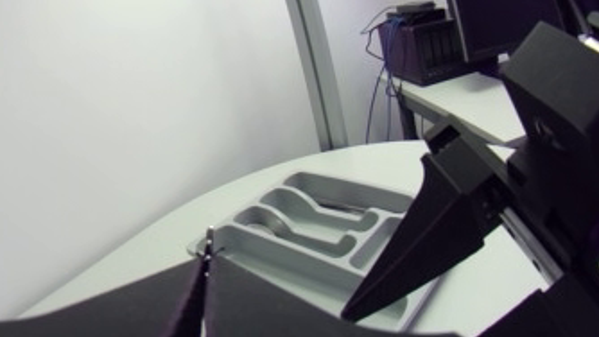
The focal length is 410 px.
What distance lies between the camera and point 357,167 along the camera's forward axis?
87.9cm

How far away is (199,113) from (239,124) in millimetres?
141

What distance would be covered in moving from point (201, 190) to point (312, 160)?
28.1cm

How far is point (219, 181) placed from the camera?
3.362ft

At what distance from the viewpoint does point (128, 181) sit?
31.49 inches

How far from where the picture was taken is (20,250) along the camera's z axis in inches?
23.90

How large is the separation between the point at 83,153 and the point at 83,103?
100 millimetres

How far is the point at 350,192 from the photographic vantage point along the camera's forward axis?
0.719 metres

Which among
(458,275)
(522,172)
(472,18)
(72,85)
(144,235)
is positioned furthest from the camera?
(472,18)

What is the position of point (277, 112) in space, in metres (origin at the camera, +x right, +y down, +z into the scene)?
(-0.064, -0.166, 1.192)

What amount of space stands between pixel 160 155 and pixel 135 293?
0.843m

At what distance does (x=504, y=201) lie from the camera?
15.5 cm

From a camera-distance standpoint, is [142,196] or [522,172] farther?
[142,196]

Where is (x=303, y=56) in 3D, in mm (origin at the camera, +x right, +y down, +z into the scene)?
(16, -262, 934)

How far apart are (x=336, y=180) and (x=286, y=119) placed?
1.751ft

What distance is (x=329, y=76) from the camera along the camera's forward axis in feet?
3.095

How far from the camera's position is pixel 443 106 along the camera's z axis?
1.096m

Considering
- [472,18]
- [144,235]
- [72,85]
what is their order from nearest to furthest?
[72,85] → [144,235] → [472,18]

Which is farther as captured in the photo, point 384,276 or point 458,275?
point 458,275

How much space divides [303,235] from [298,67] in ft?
2.481

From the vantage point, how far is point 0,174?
1.872 feet

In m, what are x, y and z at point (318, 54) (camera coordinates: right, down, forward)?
(0.049, -0.261, 0.915)

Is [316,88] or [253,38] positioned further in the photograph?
[253,38]
